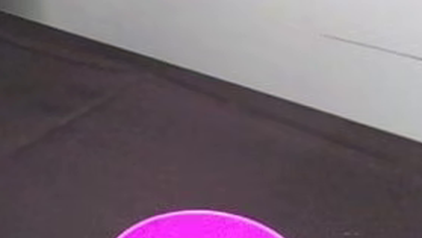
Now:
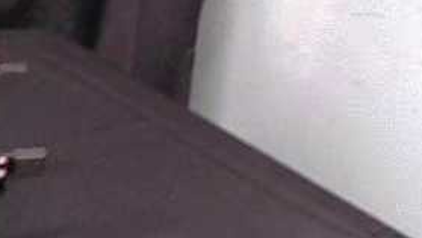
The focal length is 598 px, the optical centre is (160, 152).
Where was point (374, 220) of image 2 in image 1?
[154, 60]
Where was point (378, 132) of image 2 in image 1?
[186, 10]
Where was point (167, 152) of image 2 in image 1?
out of view
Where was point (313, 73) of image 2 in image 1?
out of view
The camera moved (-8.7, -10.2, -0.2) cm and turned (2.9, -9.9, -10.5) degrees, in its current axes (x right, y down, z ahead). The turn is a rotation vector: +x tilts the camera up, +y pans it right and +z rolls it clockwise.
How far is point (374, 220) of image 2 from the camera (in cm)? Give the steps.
Same point in image 1: (154, 60)
Lens distortion: small
Without the rotation = (154, 60) rotated by (-2.9, 9.9, 10.5) degrees = (272, 99)
Disparity in y = 99 - 220 = -121 px
Pixels from centre = 99 - 152 = -53 px
Depth = (focal length · move down - pixels from centre · move ahead) / disparity = (598 · (-10.2) - (-53) · (-0.2)) / (-121) = (-6099.6 - 10.6) / (-121) = -6110.2 / (-121) = 50.5 cm
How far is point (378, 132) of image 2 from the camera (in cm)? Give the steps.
Same point in image 1: (186, 10)
Lens distortion: small
Without the rotation = (186, 10) rotated by (-2.9, 9.9, 10.5) degrees = (313, 55)
Disparity in y = 55 - 132 = -77 px
Pixels from centre = 55 - 152 = -97 px
Depth = (focal length · move down - pixels from centre · move ahead) / disparity = (598 · (-10.2) - (-97) · (-0.2)) / (-77) = (-6099.6 - 19.4) / (-77) = -6119 / (-77) = 79.5 cm
